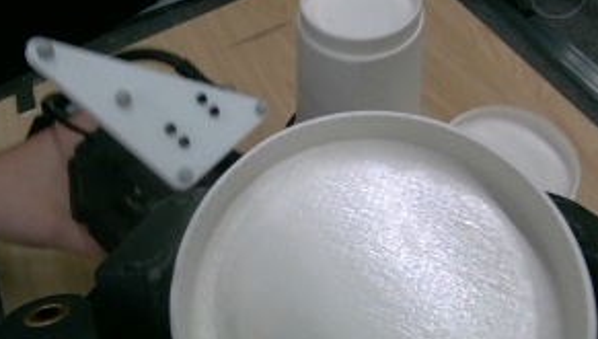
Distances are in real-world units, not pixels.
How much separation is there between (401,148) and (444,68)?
1.540 feet

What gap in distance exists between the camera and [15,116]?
53.7 centimetres

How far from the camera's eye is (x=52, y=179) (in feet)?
0.84

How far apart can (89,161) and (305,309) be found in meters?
0.18

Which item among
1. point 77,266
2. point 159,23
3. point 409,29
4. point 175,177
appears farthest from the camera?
point 159,23

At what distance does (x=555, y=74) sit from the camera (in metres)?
1.30

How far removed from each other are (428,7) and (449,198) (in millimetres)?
552

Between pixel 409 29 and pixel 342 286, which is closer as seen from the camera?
pixel 342 286

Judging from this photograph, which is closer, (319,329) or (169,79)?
(319,329)

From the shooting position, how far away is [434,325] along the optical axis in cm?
6.9

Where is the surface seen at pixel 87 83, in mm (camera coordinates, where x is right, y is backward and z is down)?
(-82, -180, -33)

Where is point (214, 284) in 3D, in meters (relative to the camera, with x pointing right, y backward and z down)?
(-0.014, -0.074, 0.019)

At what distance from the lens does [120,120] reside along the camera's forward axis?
0.593 ft

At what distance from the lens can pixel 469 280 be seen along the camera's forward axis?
72 millimetres

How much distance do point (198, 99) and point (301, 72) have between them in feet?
0.24

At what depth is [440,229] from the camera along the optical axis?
77mm

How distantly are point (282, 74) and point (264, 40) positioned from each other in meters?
0.06

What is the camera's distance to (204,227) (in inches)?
3.00

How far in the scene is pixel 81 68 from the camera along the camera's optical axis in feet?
0.59

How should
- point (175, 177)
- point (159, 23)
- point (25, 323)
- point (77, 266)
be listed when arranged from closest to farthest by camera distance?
point (25, 323) < point (175, 177) < point (77, 266) < point (159, 23)

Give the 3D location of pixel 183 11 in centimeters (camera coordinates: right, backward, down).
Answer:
(-34.0, -137.8, -47.0)

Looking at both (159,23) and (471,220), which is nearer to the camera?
(471,220)

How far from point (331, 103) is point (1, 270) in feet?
1.27
